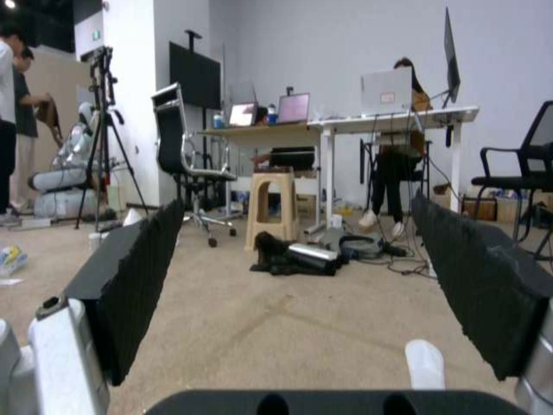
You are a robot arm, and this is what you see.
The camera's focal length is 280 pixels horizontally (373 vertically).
Along the camera's viewing axis, pixel column 345, row 79 is 14.2 feet out.
Going straight from pixel column 165, row 135 to pixel column 464, row 69 covers 11.8 feet.
The z-distance from the camera to pixel column 179, row 134 is 7.0 feet.
